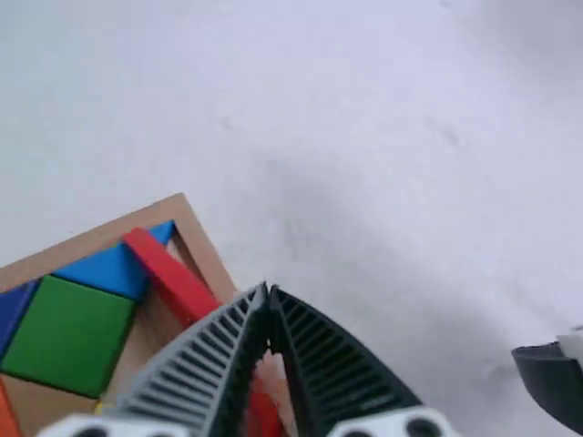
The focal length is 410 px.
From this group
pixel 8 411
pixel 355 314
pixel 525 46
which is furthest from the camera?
pixel 525 46

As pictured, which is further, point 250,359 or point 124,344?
point 124,344

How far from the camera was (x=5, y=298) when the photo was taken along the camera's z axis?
5.85 inches

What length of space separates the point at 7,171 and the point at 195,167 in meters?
0.08

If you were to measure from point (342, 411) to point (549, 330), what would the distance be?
0.15m

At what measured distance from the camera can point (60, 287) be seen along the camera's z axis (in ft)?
0.50

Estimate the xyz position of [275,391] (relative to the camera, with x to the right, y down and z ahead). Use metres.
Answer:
(-0.006, 0.064, 0.152)

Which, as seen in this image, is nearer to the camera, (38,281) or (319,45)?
(38,281)

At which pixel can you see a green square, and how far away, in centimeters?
(68, 332), 14.8 centimeters

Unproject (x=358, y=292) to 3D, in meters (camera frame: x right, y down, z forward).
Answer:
(0.029, 0.032, 0.178)

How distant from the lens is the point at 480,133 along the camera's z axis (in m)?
0.22

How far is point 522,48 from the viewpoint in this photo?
0.25 m

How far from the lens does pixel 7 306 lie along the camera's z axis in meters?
0.15

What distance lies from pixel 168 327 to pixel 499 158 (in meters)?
0.18

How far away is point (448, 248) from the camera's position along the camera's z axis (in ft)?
0.63

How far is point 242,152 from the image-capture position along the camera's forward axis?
19.5 centimetres

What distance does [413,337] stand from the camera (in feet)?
0.57

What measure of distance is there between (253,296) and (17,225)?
11.1cm

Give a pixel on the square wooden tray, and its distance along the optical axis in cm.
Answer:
[196,228], 17.1 cm
